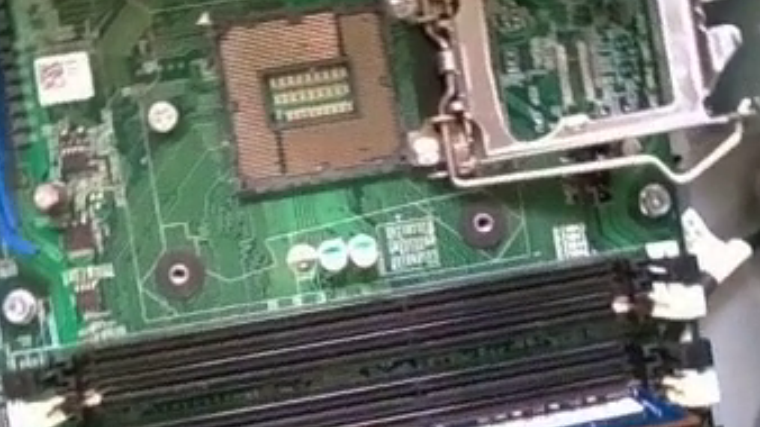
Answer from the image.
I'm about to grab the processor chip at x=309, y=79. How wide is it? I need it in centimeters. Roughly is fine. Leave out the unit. 4
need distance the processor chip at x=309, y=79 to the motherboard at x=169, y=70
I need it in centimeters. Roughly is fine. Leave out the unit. 3
